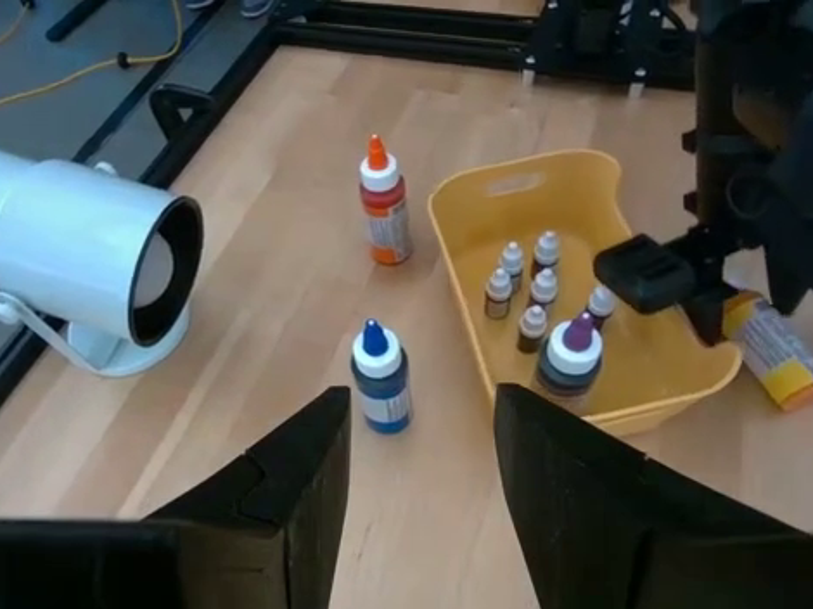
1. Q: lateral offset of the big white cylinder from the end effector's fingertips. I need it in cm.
left by 19.2 cm
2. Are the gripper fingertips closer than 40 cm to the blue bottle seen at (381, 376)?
yes
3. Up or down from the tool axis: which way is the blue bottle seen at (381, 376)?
down
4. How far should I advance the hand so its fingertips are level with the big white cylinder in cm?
around 23.6 cm
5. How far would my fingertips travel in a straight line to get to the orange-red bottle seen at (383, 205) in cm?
around 32.7 cm
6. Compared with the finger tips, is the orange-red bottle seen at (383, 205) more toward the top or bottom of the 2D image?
top
